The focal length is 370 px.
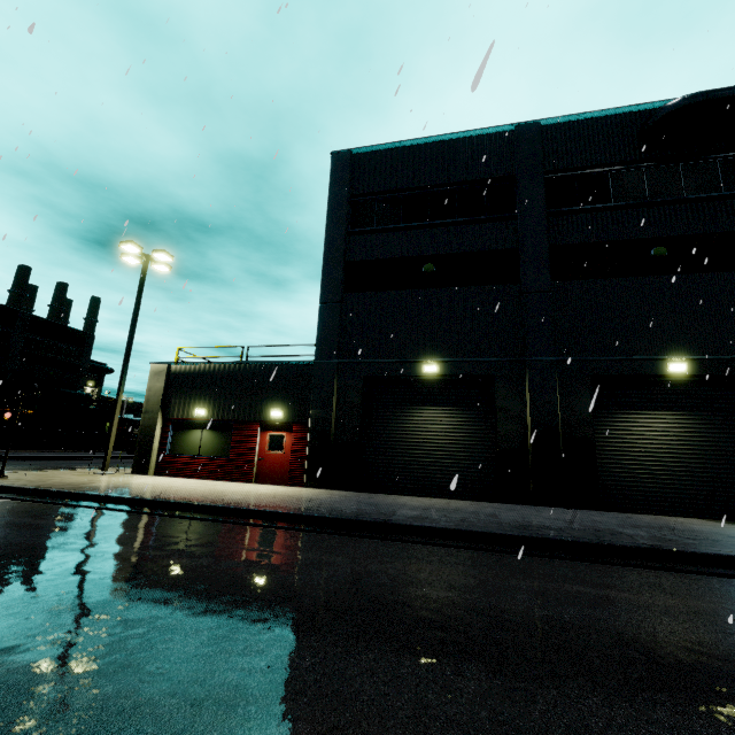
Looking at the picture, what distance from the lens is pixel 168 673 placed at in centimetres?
283

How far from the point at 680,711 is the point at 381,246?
15124 millimetres

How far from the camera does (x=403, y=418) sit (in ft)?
46.2

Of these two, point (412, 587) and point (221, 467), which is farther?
point (221, 467)

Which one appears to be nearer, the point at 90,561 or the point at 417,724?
the point at 417,724

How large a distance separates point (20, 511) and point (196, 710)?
359 inches

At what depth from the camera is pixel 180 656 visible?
10.1 ft

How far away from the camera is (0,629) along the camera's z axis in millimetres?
3340

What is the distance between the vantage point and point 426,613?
162 inches

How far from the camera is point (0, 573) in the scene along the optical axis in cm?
467

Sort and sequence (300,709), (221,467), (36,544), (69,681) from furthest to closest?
(221,467), (36,544), (69,681), (300,709)

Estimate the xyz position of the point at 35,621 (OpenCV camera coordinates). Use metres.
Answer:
(-3.18, 2.43, 3.51)

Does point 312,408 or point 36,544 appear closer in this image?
point 36,544

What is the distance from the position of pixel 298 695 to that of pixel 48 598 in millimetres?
3284

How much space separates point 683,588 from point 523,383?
8.15 m

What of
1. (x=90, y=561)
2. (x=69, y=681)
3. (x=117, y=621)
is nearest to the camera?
(x=69, y=681)

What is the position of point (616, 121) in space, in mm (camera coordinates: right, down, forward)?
(9757, -9667, 14422)

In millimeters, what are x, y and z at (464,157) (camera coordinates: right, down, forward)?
(4130, -8920, 15641)

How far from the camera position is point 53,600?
4.00 m

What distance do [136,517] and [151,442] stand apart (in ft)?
27.8

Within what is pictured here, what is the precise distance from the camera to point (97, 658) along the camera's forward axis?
2.98 meters

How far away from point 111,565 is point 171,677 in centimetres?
320

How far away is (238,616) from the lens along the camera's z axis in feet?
12.6
